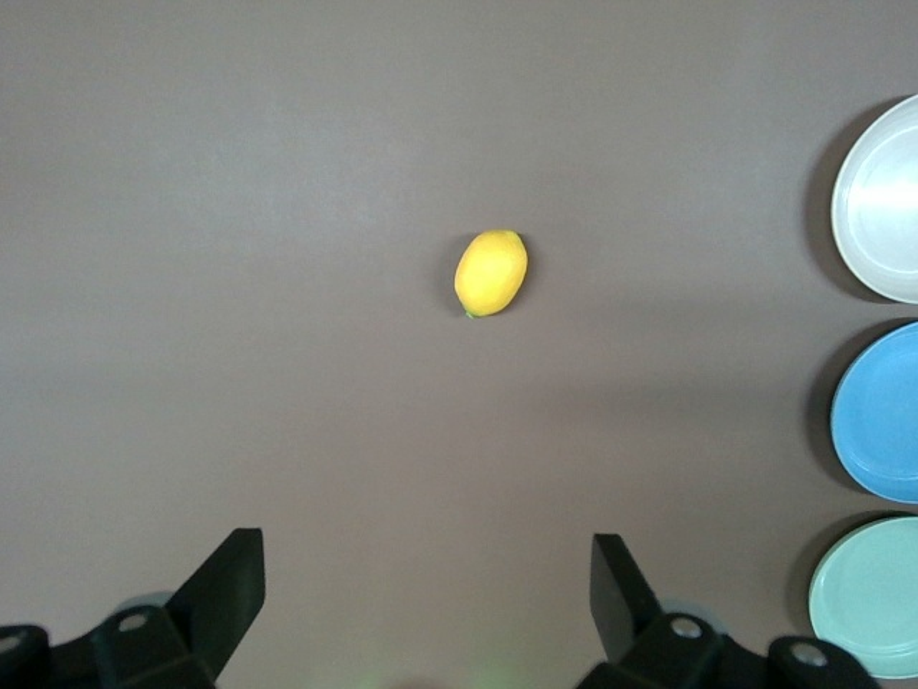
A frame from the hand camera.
With the gripper opened to 3.5 in, will the yellow lemon fit between the fingers? (yes/no)
Answer:
Yes
Along the viewing direction, how far away is the yellow lemon in inches?
Answer:
Maybe 20.5 in.
